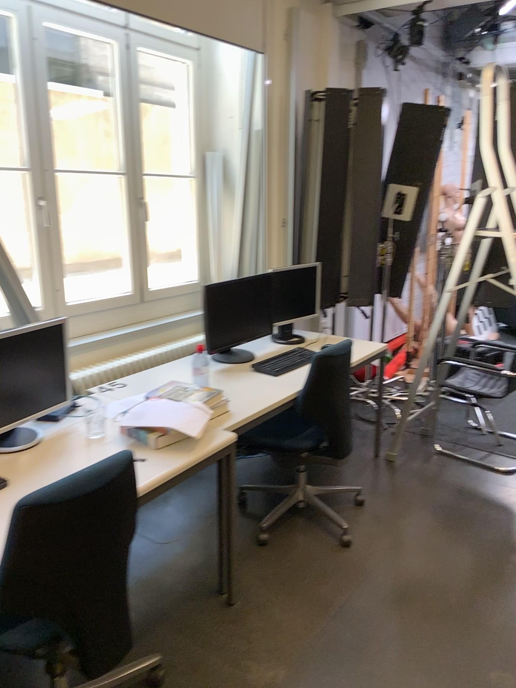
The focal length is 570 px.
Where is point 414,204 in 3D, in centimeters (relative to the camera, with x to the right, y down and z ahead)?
(110, -93, 402)

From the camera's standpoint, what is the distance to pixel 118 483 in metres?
1.49

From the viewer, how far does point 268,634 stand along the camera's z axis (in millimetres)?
2135

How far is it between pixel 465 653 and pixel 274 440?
118 cm

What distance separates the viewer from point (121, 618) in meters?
1.52

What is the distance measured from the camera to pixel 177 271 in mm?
4035

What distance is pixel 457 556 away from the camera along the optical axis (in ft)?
8.52

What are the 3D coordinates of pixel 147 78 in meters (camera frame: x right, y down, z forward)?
(-0.74, -1.74, 3.86)

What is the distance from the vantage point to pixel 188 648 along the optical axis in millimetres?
2066

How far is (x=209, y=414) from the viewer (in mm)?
2279

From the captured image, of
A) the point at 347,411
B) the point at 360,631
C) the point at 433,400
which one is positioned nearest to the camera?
the point at 360,631

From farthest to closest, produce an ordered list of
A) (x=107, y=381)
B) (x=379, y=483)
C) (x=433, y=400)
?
(x=433, y=400)
(x=379, y=483)
(x=107, y=381)

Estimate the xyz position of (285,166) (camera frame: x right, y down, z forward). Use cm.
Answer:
(18, -110, 371)

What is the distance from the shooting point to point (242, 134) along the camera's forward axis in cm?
365

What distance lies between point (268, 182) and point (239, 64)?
2.50 feet

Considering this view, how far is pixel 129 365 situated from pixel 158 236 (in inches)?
43.1

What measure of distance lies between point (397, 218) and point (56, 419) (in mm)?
2794

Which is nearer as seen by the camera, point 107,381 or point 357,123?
point 107,381

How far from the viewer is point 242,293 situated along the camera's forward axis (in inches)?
121

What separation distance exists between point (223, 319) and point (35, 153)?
1244mm

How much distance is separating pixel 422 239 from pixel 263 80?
158 cm

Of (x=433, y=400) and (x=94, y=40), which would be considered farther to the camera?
(x=433, y=400)
